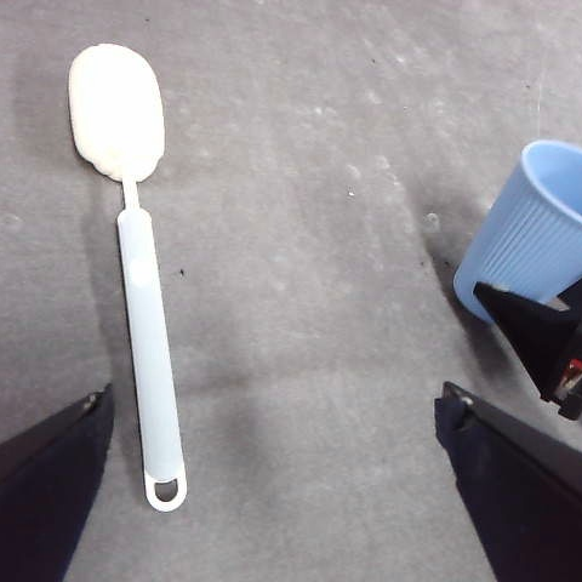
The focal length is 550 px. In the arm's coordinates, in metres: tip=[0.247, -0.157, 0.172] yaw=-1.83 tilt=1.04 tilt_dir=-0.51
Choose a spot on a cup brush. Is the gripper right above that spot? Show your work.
Cup brush: pixel (142, 280)
Spot straight below the gripper: (145, 544)
Gap right in the image ≈ -0.024 m
Gap up in the image ≈ 0.125 m
Image right, in the arm's axes = (cos(yaw), sin(yaw)) = (cos(-1.83), sin(-1.83)) = (-0.256, -0.967)
Image up, in the arm's axes = (-sin(yaw), cos(yaw)) = (0.967, -0.256)
Move = gap right × image right + gap up × image up = -0.024 × (-0.256, -0.967) + 0.125 × (0.967, -0.256) = (0.127, -0.009) m
Target = tip + move = (0.247, -0.157) + (0.127, -0.009) = (0.374, -0.166) m
Distance to move = √(0.127² + (-0.009)²) = 0.127 m
Lined up (within 0.02 m)? 0.127 ≥ 0.02, so no
